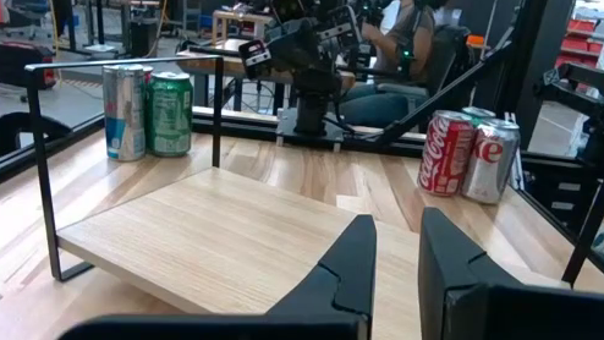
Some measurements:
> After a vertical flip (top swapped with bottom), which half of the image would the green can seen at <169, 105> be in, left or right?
Left
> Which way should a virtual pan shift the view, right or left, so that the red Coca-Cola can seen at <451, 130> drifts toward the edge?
Left
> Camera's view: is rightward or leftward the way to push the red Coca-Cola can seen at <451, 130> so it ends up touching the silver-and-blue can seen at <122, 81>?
Leftward
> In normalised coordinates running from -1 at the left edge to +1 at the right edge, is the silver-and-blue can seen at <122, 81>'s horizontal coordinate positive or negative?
Negative
